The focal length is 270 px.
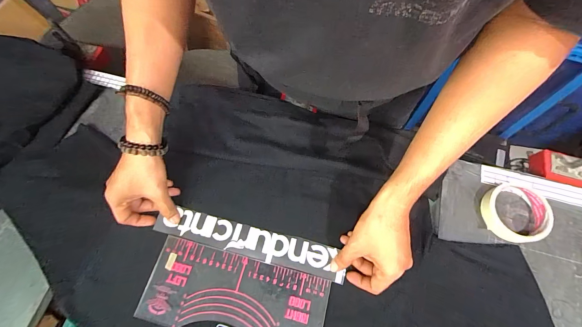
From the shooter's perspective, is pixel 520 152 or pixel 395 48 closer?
pixel 395 48

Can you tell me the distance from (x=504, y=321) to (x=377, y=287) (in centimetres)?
19.6

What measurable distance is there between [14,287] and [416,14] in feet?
2.04

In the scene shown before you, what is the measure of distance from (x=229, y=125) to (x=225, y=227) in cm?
18.1

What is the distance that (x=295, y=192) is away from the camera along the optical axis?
44.8 cm

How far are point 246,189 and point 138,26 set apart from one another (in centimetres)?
27.1

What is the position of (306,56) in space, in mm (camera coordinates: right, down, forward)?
(16, -108, 272)

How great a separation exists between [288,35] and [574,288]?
53.2 cm

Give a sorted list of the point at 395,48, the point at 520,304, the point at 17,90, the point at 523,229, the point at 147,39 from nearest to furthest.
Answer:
the point at 395,48 < the point at 147,39 < the point at 520,304 < the point at 523,229 < the point at 17,90

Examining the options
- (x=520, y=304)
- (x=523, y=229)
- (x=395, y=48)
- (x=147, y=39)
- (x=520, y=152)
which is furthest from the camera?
(x=520, y=152)

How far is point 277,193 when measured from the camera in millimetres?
450

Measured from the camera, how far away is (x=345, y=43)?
239mm

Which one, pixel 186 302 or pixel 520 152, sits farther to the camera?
pixel 520 152

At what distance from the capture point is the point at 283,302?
38.3 centimetres

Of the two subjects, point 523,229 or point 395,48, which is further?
point 523,229

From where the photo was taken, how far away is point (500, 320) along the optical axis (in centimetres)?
37.9

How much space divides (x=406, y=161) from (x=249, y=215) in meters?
0.25

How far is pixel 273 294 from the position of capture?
0.39m

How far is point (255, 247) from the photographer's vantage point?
0.42 m

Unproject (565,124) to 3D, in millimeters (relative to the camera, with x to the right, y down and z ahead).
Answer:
(1213, -174, 1193)

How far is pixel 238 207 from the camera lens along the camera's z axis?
44.2cm

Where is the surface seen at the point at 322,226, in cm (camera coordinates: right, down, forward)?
(5.0, 9.9, 42.5)

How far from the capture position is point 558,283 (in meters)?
0.40
